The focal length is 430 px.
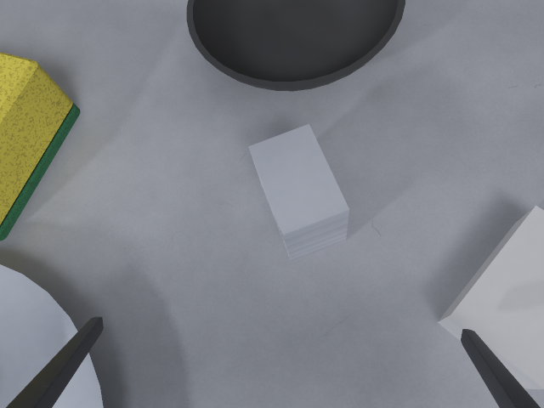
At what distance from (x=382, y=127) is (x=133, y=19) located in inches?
5.79

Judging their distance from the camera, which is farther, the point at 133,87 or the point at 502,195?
the point at 133,87

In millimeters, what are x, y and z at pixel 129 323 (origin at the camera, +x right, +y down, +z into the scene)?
(-56, 47, 172)

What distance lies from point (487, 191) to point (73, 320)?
17.5 cm

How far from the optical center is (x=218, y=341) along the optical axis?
0.17m

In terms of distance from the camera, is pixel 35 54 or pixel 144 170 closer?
pixel 144 170

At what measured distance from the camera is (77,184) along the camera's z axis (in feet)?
0.66

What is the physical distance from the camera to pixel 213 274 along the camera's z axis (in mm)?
176

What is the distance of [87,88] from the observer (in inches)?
8.70

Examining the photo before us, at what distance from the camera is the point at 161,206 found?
0.625 feet

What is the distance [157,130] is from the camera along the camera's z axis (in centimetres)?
20.6

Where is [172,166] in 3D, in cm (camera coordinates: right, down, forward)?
(-4.5, -1.7, 19.7)

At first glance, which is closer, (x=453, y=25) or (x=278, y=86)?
(x=278, y=86)

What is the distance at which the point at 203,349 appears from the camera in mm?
165

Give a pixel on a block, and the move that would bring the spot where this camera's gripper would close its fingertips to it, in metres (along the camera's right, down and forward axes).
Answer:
[301,192], offset (0.007, -0.042, 0.016)

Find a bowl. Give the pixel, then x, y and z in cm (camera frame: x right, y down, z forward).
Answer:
(291, 38), at (1.0, -8.1, 21.2)

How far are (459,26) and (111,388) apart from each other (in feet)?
0.72

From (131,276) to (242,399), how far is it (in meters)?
0.07

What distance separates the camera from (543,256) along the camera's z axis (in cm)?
14.5
